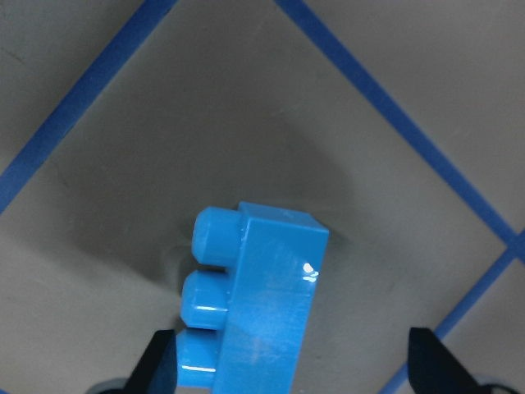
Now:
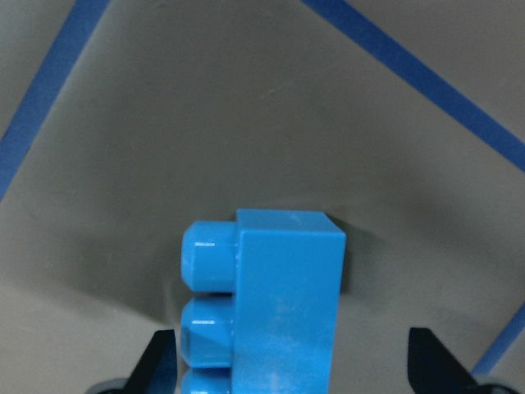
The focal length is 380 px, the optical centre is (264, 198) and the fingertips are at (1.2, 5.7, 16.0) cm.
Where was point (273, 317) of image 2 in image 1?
[263, 291]
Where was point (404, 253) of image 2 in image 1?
[366, 254]
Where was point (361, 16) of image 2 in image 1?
[358, 63]
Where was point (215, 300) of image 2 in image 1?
[215, 274]
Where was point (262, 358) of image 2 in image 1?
[249, 324]
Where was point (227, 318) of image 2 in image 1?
[224, 289]
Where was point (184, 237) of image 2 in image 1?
[198, 218]
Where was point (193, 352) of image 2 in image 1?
[192, 314]
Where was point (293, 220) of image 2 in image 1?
[286, 216]
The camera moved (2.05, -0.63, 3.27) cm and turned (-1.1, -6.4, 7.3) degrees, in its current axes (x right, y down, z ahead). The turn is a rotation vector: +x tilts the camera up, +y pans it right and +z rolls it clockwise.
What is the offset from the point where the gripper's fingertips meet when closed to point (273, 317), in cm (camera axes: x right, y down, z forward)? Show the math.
Same point in image 1: (263, 291)
Lens distortion: small
With the camera's turn undone = (263, 291) rotated by (1.1, 6.4, -7.3) degrees = (317, 281)
Parallax in x = 317 - 273 = 44 px
Pixels from centre = 317 - 264 = 53 px
Depth = (focal length · move right - pixels from centre · move ahead) / parallax = (380 · 2.05 - 53 · 3.27) / 44 = (779 - 173.31) / 44 = 605.69 / 44 = 13.8 cm
Right of the camera = (x - centre x) · depth / focal length = (273 - 264) · 13.8 / 380 = 0.3 cm
Down from the camera = (y - centre y) · depth / focal length = (317 - 198) · 13.8 / 380 = 4.3 cm
From the fingertips = (right, down, depth) - fingertips = (0.3, 4.3, 13.8) - (1.2, 5.7, 16.0) = (-0.9, -1.4, -2.2) cm
Between the fingers? maybe
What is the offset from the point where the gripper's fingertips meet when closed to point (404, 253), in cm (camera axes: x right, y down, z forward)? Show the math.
Same point in image 1: (366, 254)
Lens distortion: small
With the camera's turn undone = (366, 254) rotated by (1.1, 6.4, -7.3) degrees = (419, 232)
Parallax in y = 232 - 253 = -21 px
Pixels from centre = 232 - 198 = 34 px
Depth = (focal length · move down - pixels from centre · move ahead) / parallax = (380 · (-0.63) - 34 · 3.27) / (-21) = (-239.4 - 111.18) / (-21) = -350.58 / (-21) = 16.7 cm
Right of the camera = (x - centre x) · depth / focal length = (404 - 264) · 16.7 / 380 = 6.2 cm
Down from the camera = (y - centre y) · depth / focal length = (253 - 198) · 16.7 / 380 = 2.4 cm
From the fingertips = (right, down, depth) - fingertips = (6.2, 2.4, 16.7) - (1.2, 5.7, 16.0) = (5.0, -3.3, 0.7) cm
Between the fingers? no
